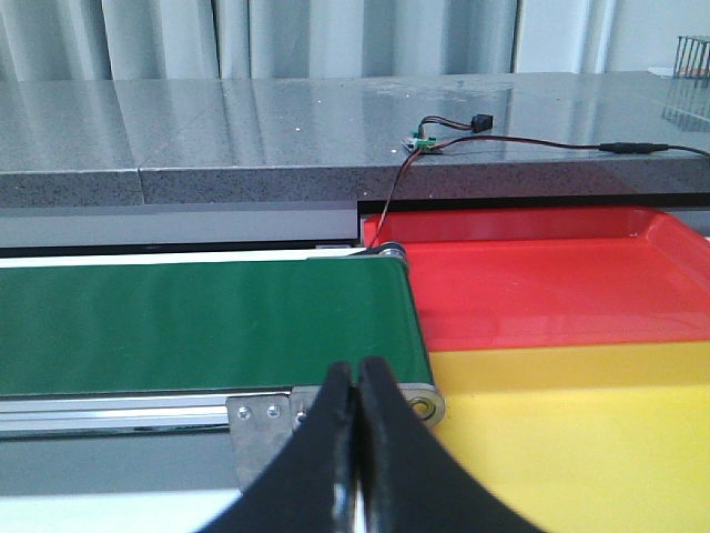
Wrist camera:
Now determine: the spot at pixel (111,356) or the spot at pixel (584,344), which is farther from the camera?

The spot at pixel (584,344) is further away.

Give the depth of the spot at pixel (87,396) relative to the camera. Answer in centimetres.

28.8 centimetres from the camera.

Is the spot at pixel (643,366) set back farther from the camera than the spot at pixel (53,262)?

no

In the actual world, the spot at pixel (662,429) is how far from the spot at pixel (53,262)? Answer in centimetres.

Looks like 56.6 centimetres.

Is it the spot at pixel (549,212) or the spot at pixel (662,429) that's farther from the camera?

The spot at pixel (549,212) is more distant.

How far would I have to move to get from the spot at pixel (643,366) to the spot at pixel (549,212) in a straight line? Answer in centimetres.

My estimate is 23.8 centimetres.

What's the as-the-crow-flies distance from the spot at pixel (584,344) to the spot at pixel (87,396)? Answer in centimetres.

About 31.1 centimetres apart.

